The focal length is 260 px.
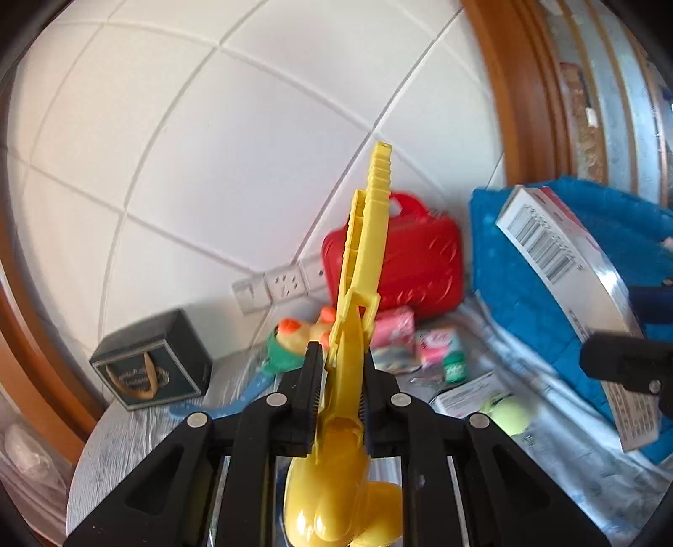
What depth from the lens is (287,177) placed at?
1.667 feet

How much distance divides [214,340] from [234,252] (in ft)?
0.767

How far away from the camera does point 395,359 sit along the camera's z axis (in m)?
0.421

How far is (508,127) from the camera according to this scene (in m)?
0.523

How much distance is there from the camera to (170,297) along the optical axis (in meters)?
0.515

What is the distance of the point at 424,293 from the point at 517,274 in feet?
0.725

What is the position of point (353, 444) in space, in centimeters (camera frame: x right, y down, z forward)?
(0.7, 5.4, 7.5)

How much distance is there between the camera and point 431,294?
1.711 ft

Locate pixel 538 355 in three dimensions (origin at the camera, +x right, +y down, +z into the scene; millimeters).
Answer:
(362, 127, 340)

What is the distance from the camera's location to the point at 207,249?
20.02 inches

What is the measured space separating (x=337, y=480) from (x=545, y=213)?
355 mm

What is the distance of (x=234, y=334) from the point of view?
1.974 feet

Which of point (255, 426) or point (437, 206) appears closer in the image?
point (255, 426)

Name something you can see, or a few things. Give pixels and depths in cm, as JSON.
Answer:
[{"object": "red toy case", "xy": [420, 265], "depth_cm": 48.9}, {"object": "dark box", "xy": [155, 362], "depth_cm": 42.6}, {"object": "green bottle", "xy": [457, 367], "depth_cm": 37.7}, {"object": "yellow-green ball", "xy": [511, 414], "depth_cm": 27.4}, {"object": "duck toy", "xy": [295, 341], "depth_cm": 49.2}, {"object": "blue fabric bag", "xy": [517, 269], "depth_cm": 31.5}]

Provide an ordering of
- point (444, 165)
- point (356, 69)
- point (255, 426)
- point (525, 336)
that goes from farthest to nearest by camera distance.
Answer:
1. point (444, 165)
2. point (356, 69)
3. point (525, 336)
4. point (255, 426)

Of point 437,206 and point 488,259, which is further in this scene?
point 437,206

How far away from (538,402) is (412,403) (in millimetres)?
412

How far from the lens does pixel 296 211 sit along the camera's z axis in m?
0.543
